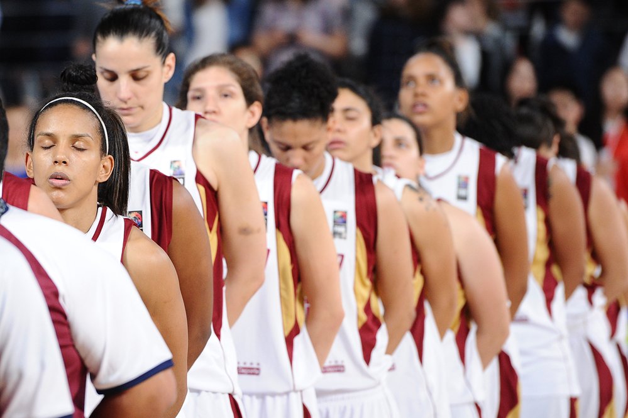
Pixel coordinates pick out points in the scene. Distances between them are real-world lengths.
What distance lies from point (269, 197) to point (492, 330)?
2112 mm

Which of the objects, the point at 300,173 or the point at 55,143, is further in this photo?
the point at 300,173

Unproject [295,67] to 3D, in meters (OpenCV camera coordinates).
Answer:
(-0.07, -0.58, 8.15)

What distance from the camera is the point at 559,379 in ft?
33.1

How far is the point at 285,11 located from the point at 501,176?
8.85m

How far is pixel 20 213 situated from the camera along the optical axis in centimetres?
374

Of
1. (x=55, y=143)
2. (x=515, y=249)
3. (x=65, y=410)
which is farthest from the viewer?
(x=515, y=249)

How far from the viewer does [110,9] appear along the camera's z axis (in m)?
7.05

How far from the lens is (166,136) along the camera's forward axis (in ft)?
22.0

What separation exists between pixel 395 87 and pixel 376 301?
29.8 feet

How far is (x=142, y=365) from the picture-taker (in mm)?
3803

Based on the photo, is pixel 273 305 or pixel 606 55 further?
pixel 606 55

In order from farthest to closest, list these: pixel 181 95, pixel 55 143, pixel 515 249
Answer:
pixel 515 249, pixel 181 95, pixel 55 143

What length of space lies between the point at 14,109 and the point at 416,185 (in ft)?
20.2

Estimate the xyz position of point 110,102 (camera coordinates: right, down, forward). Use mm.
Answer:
(-601, -313, 5871)

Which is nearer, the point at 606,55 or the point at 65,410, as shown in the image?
the point at 65,410

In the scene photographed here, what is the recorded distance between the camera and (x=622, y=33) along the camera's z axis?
63.6 ft

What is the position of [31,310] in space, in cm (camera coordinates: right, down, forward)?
(-49, 18, 347)

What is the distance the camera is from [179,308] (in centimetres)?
487

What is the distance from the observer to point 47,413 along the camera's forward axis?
11.4ft

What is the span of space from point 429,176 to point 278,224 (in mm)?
2872

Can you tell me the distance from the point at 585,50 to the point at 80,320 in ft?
50.4

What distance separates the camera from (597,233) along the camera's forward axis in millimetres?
11172
